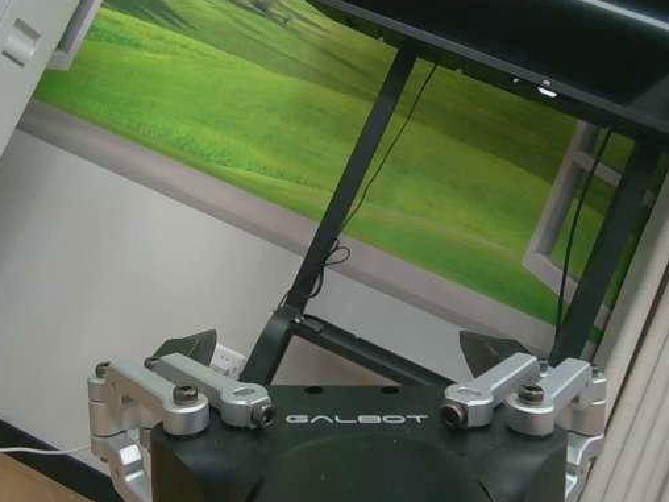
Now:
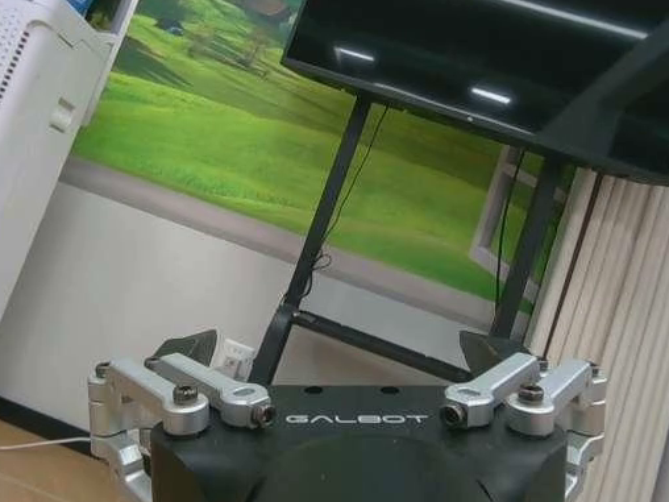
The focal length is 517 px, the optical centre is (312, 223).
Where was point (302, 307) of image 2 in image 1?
[307, 311]
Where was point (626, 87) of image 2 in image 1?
out of view
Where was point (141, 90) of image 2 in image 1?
[135, 31]
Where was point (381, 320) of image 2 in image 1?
[405, 335]
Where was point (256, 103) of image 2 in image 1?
[271, 56]
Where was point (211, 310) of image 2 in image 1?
[196, 304]
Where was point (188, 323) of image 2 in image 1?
[168, 318]
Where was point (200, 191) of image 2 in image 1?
[195, 158]
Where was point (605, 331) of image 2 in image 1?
out of view
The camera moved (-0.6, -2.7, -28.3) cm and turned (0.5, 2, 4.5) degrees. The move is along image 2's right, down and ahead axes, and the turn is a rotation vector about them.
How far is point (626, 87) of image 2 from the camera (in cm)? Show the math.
Match in image 1: out of view, so can't triangulate
Depth by eye ≈ 119.3 cm
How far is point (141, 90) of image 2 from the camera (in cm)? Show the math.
Match in image 1: (135, 31)
Lens distortion: small
With the camera's turn undone = (135, 31) rotated by (-0.5, -2, -4.5) degrees = (101, 49)
Disparity in y = 49 - 90 = -41 px
Pixels from centre = 49 - 223 = -174 px
Depth = (focal length · move down - pixels from centre · move ahead) / disparity = (517 · (-2.7) - (-174) · (-28.3)) / (-41) = (-1395.9 - 4924.2) / (-41) = -6320.1 / (-41) = 154.1 cm
